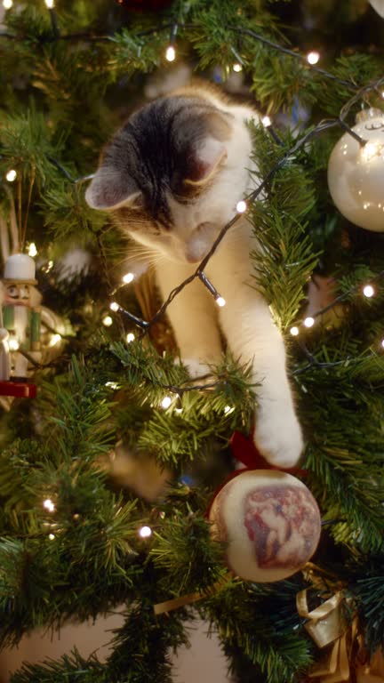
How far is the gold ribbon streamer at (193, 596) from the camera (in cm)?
57.4
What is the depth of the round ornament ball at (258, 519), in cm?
52.1
